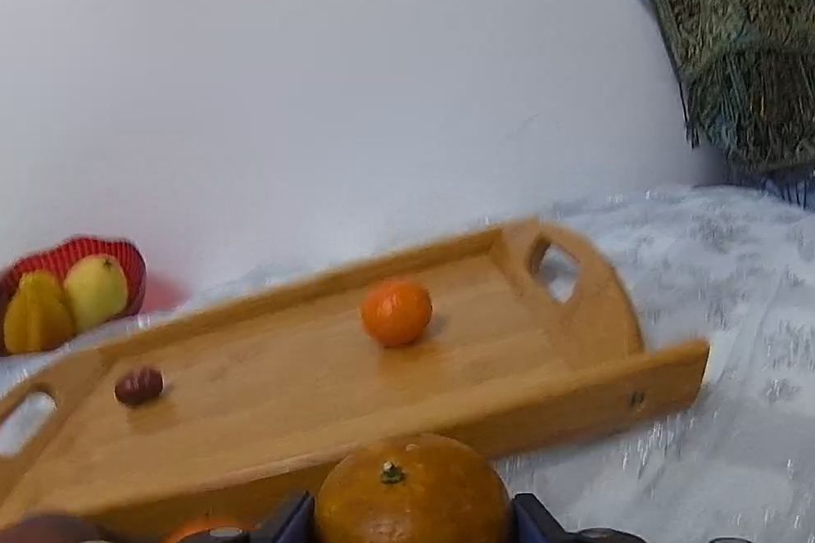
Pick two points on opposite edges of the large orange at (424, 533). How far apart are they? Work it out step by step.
Actual size ≈ 4.0 cm
Opposite edges: (314, 533), (511, 533)
Size in the image = 511 - 314 = 197 px
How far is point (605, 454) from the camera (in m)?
0.205
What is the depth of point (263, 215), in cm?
74.3
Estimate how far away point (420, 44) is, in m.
0.674
